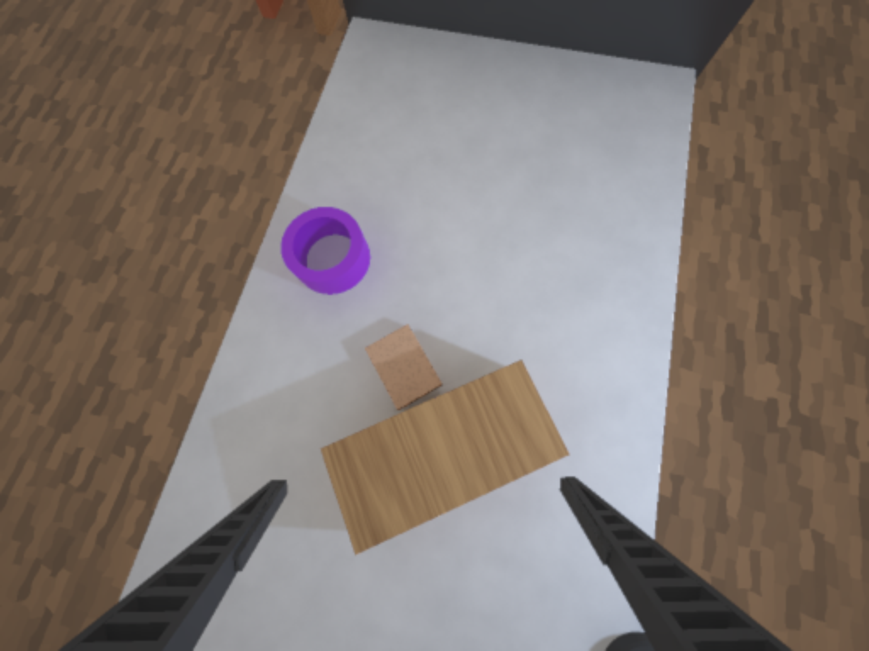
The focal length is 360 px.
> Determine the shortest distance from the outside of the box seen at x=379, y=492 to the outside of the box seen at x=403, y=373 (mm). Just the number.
8
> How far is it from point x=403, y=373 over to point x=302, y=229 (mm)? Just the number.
234
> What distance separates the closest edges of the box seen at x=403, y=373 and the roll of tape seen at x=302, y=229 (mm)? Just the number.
90
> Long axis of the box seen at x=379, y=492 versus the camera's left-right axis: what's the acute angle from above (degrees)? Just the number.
23
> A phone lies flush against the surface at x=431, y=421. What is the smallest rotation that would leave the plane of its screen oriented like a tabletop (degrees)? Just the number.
0
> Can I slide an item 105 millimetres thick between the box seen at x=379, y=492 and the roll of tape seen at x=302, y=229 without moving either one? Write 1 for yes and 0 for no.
1
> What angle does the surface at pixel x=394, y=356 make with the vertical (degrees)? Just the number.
90
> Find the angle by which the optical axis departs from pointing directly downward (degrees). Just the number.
15
